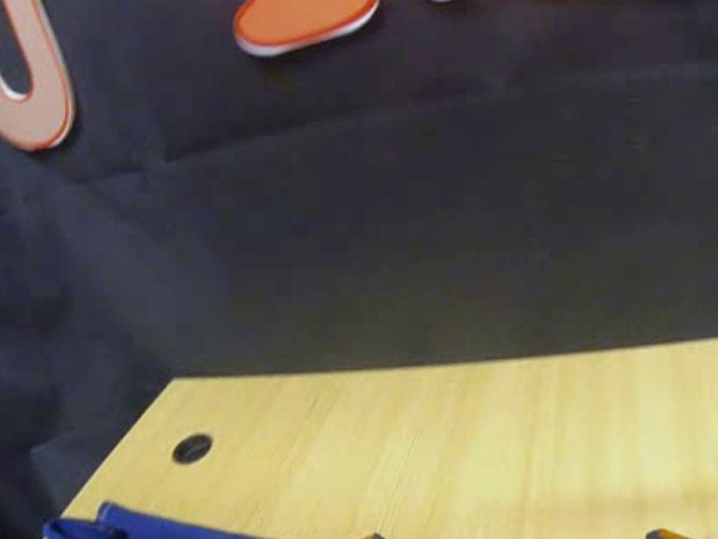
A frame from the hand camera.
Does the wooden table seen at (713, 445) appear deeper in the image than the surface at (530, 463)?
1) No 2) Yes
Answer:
1)
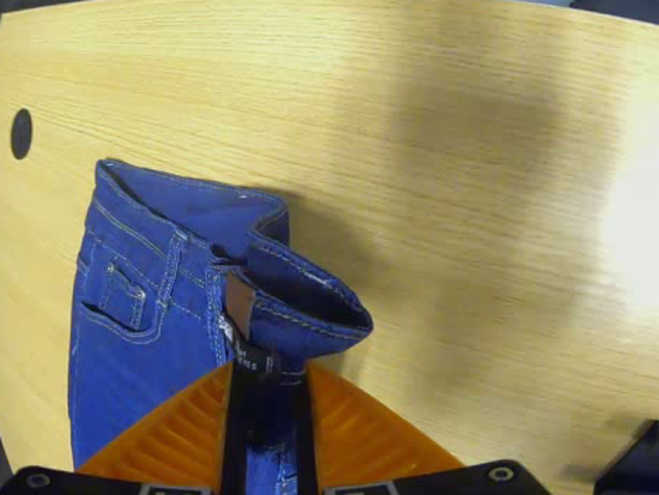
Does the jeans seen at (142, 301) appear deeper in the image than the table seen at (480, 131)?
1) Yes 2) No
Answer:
1)
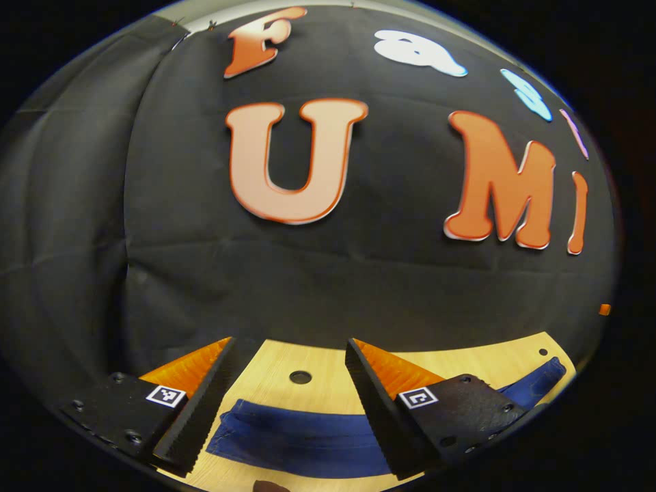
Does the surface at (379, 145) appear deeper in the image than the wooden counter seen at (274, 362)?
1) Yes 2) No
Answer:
2)
